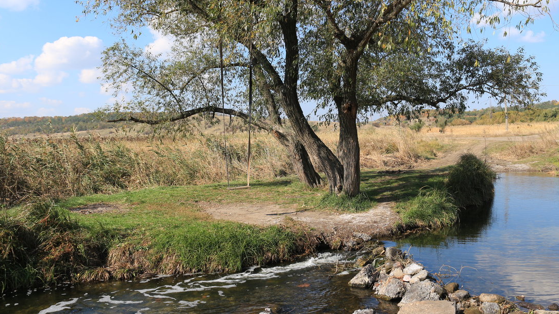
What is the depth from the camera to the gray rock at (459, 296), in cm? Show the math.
Edges: (449, 298), (469, 293)
Physical span across the line of sight ≈ 30.4 cm
Span in the image = √((469 - 449)² + (298 - 293)²) = 21 px
Focal length ≈ 430 px
Distance = focal length · physical span / span in the image = 430 · 30.4 / 21 = 622.5 cm
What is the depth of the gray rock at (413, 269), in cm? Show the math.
Edges: (404, 273), (420, 264)
Physical span across the line of sight ≈ 32.8 cm
Span in the image = √((420 - 404)² + (273 - 264)²) = 18 px
Distance = focal length · physical span / span in the image = 430 · 32.8 / 18 = 783.6 cm
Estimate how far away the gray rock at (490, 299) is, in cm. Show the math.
Edges: (478, 297), (505, 299)
Physical span across the line of sight ≈ 39.3 cm
Span in the image = √((505 - 478)² + (299 - 297)²) = 27 px
Distance = focal length · physical span / span in the image = 430 · 39.3 / 27 = 625.9 cm
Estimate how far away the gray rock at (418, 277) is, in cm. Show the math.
Edges: (410, 283), (428, 271)
Physical span across the line of sight ≈ 35.3 cm
Span in the image = √((428 - 410)² + (283 - 271)²) = 22 px
Distance = focal length · physical span / span in the image = 430 · 35.3 / 22 = 690.0 cm
